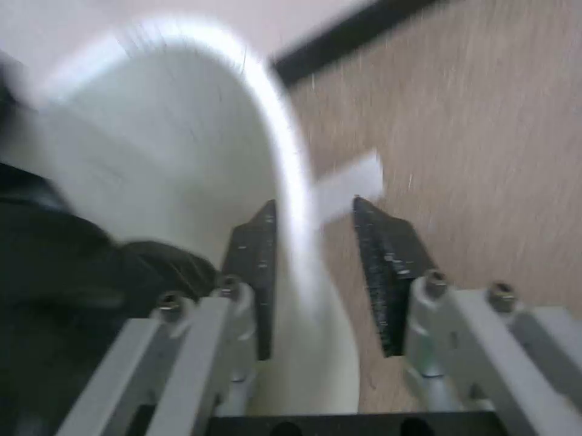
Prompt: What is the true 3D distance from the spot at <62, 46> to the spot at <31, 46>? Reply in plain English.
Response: The distance separating the spot at <62, 46> and the spot at <31, 46> is roughly 1.5 inches.

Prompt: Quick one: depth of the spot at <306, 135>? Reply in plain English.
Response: The estimated depth of the spot at <306, 135> from the camera is 18.8 inches.

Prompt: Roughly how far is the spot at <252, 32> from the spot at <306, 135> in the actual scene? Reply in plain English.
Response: The Euclidean distance from the spot at <252, 32> to the spot at <306, 135> measures 5.6 inches.

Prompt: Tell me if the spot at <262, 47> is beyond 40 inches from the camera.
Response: no

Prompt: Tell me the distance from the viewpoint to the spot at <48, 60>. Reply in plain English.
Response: From the viewpoint of this photo, the spot at <48, 60> is 15.8 inches away.

